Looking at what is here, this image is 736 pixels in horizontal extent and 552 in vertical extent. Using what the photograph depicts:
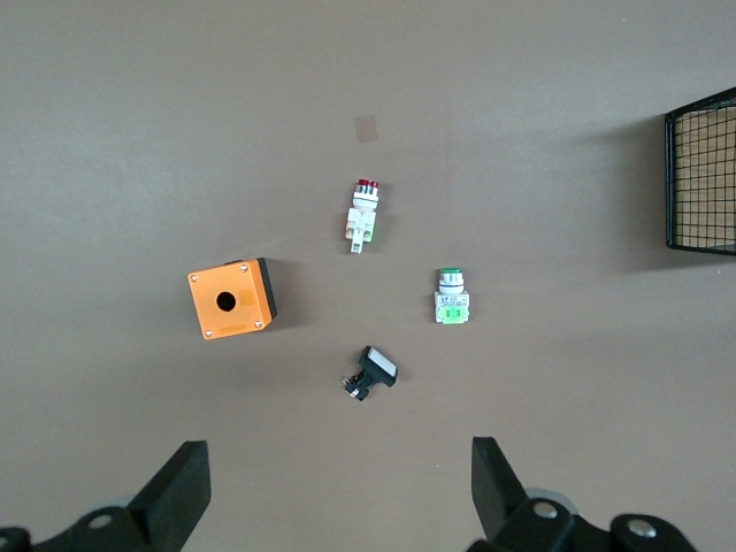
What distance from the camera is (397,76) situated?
511 millimetres

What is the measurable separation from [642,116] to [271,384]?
55.0 centimetres

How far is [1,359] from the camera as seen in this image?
57.8 cm

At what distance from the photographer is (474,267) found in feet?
1.779

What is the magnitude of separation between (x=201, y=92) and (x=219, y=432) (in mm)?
427

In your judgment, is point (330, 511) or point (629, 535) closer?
point (629, 535)

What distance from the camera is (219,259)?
54.9cm

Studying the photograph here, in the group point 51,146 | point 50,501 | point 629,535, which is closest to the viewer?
point 629,535

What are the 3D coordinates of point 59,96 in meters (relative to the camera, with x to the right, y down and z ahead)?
(-0.371, -0.220, 0.525)

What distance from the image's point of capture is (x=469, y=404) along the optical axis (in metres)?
0.569

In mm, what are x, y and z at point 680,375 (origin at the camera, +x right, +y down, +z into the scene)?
(388, 119, 555)

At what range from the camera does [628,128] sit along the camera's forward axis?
1.681ft

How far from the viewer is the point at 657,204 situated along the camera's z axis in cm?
52.4

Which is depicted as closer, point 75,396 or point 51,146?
point 51,146

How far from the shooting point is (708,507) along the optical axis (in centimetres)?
58.1

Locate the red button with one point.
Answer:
(365,214)

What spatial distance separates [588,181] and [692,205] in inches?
4.87

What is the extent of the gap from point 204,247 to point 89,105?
21.4 cm
